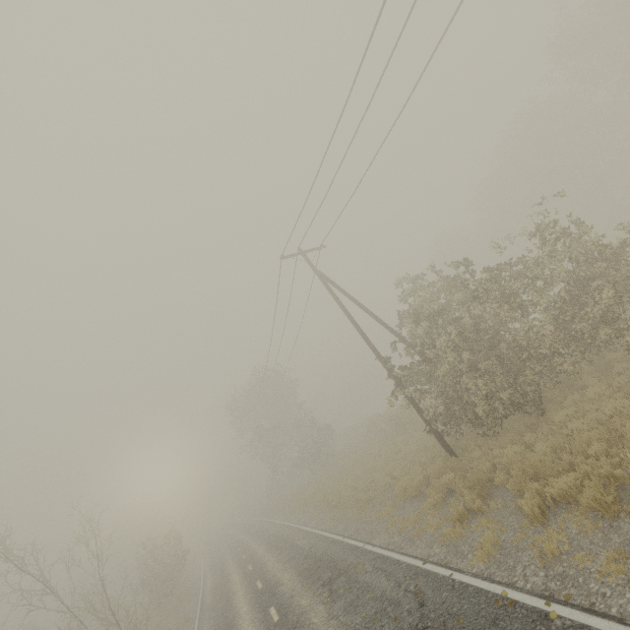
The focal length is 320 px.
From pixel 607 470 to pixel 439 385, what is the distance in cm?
660

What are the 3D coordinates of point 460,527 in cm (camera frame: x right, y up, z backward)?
(396, -579, -859)

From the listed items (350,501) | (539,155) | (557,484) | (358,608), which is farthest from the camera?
(539,155)

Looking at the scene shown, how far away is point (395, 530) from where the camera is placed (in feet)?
37.6

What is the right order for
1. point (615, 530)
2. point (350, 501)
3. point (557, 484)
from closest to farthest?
1. point (615, 530)
2. point (557, 484)
3. point (350, 501)

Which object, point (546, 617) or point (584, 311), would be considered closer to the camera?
point (546, 617)

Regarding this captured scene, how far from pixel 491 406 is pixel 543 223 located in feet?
23.0

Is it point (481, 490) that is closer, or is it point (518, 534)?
point (518, 534)

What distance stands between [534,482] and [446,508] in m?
3.35

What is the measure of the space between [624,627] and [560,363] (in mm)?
7472

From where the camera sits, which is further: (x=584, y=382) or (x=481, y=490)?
(x=584, y=382)

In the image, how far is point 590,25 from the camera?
82.2ft

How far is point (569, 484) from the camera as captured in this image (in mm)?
6926

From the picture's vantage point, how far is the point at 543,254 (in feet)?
34.4

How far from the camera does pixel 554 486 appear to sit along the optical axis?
7.09 metres

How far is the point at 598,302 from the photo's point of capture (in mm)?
9805

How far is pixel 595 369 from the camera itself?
1080cm

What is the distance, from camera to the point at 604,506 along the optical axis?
234 inches

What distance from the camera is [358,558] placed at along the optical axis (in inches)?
432
